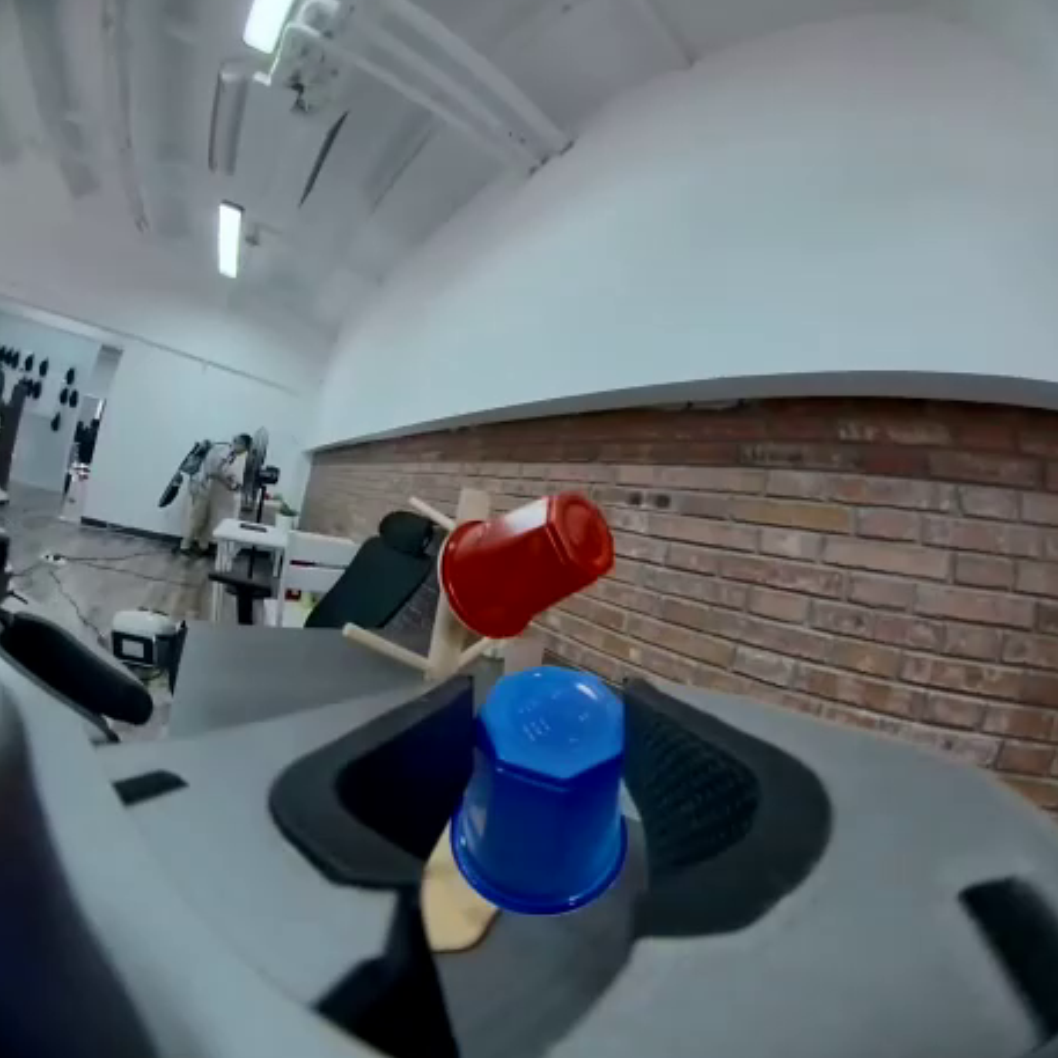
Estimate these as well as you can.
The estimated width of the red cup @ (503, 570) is 52 millimetres.
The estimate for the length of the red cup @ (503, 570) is 91 millimetres.
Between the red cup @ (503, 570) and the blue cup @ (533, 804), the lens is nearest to the blue cup.
